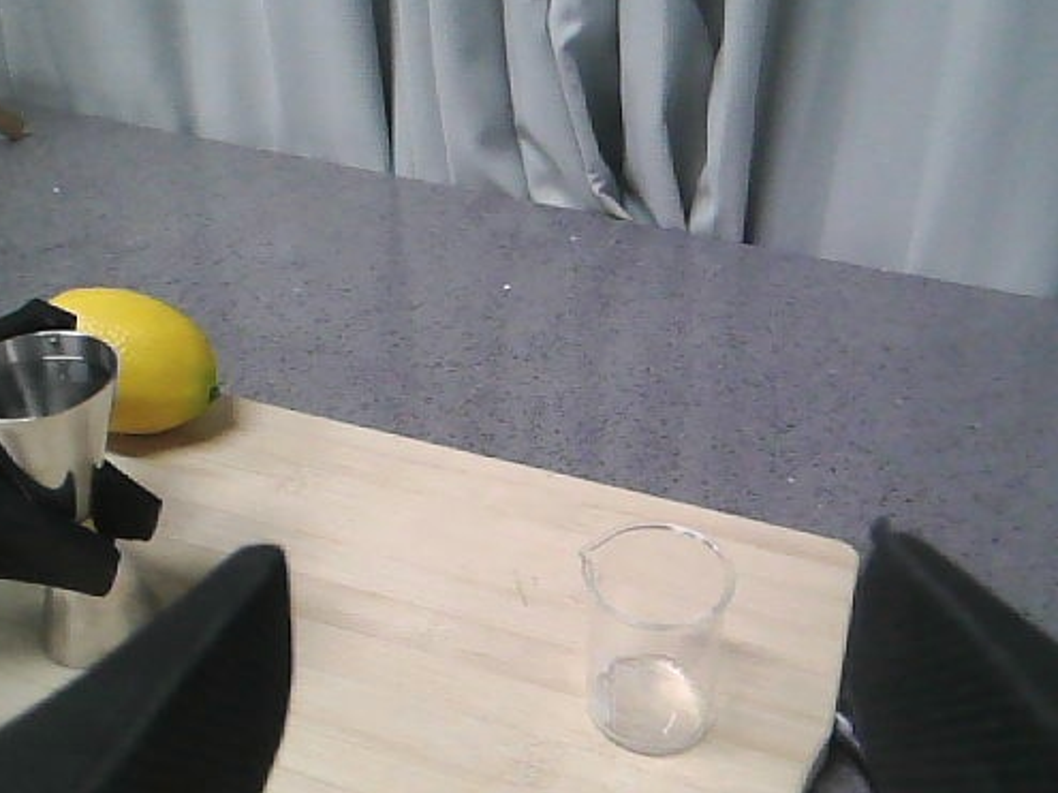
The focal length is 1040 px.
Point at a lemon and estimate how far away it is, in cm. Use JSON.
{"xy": [165, 383], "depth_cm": 45.8}
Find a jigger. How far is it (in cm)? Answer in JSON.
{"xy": [41, 387], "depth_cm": 35.2}
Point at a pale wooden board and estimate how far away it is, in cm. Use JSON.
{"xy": [441, 740], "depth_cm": 34.6}
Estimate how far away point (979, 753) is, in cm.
9.0
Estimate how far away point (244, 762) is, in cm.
10.1
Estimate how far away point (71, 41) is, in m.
0.886
